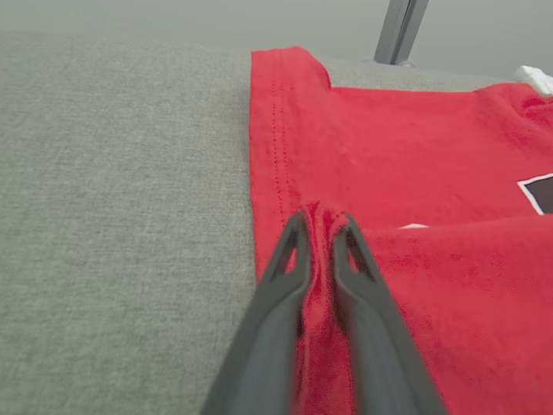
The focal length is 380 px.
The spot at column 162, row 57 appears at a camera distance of 0.28 metres.
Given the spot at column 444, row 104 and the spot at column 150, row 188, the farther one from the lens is the spot at column 444, row 104.
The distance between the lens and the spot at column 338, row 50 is 0.59 metres.
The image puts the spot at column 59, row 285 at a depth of 0.14 metres.
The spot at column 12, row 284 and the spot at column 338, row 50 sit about 0.56 metres from each other.
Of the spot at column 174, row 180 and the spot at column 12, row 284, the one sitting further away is the spot at column 174, row 180.
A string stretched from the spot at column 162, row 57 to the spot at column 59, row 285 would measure 0.19 metres.
